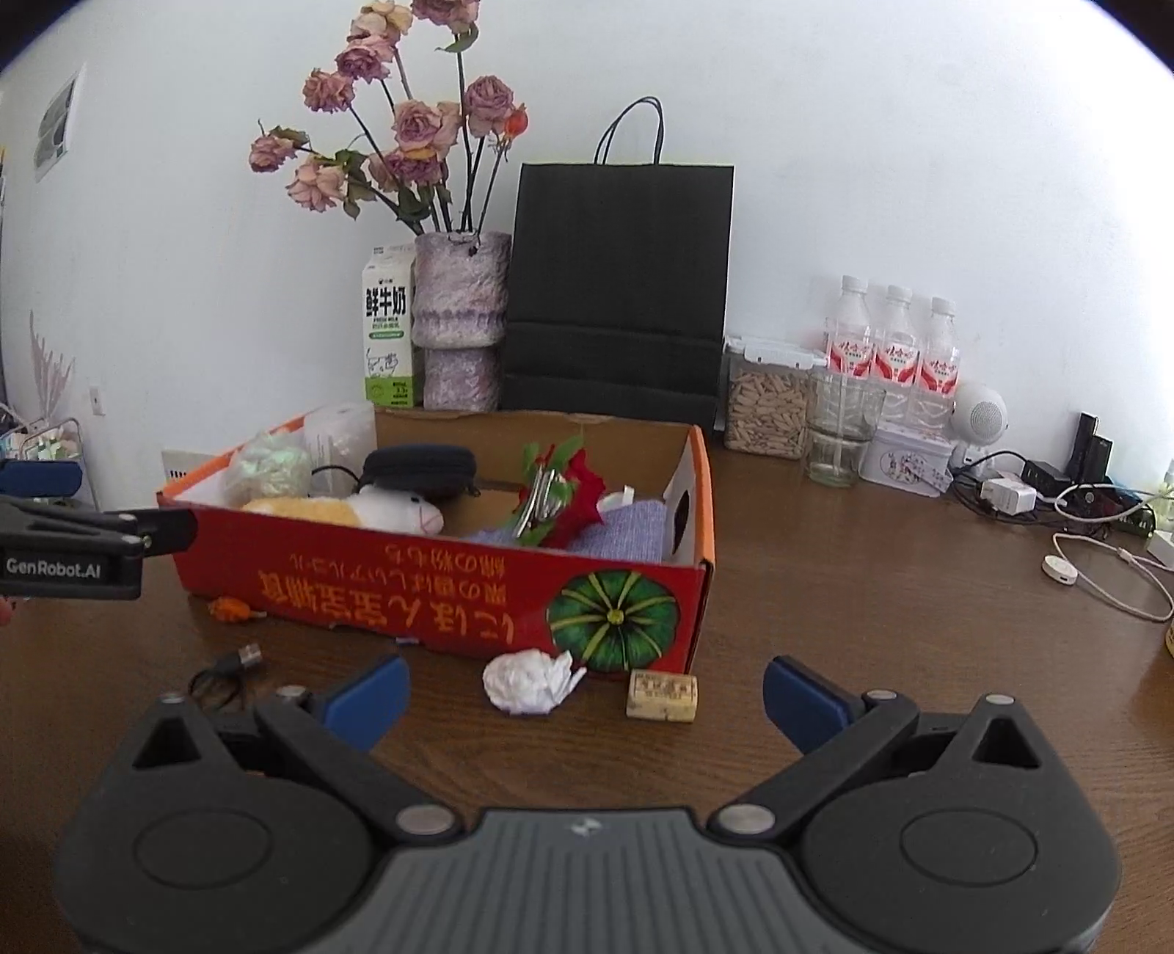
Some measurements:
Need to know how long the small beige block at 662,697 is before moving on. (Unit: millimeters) 32 millimetres
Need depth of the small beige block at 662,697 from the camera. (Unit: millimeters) 238 millimetres
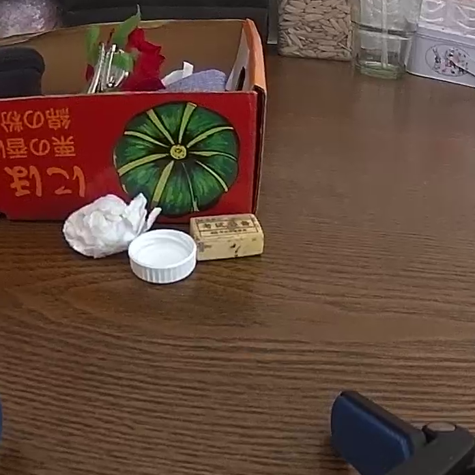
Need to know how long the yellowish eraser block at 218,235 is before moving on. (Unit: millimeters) 32 millimetres
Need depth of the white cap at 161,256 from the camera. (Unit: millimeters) 223 millimetres
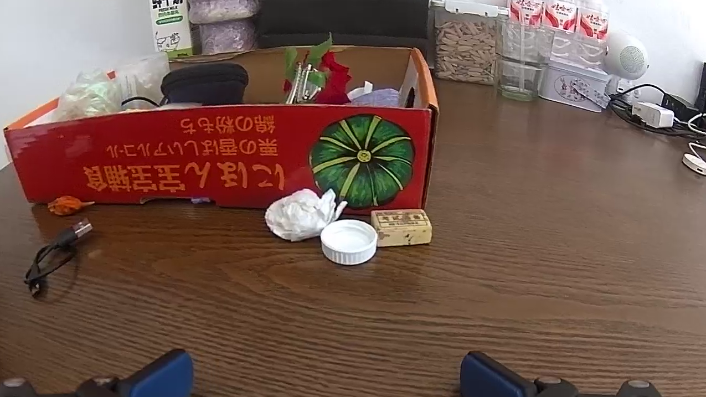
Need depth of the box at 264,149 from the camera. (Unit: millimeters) 234 millimetres
